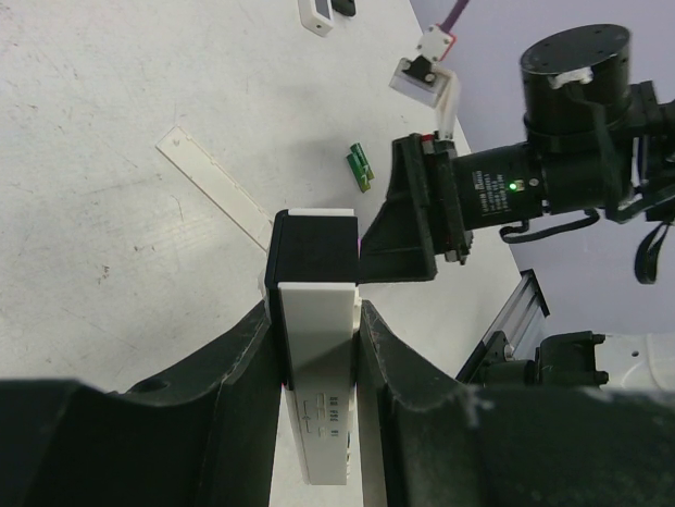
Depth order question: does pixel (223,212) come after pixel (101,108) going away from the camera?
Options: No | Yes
Yes
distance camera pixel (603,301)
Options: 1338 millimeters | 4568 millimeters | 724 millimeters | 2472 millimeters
724 millimeters
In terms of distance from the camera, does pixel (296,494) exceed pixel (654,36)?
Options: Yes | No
No
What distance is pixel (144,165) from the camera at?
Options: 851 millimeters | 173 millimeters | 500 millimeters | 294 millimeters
294 millimeters
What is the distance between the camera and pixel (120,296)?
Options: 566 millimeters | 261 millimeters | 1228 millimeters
261 millimeters
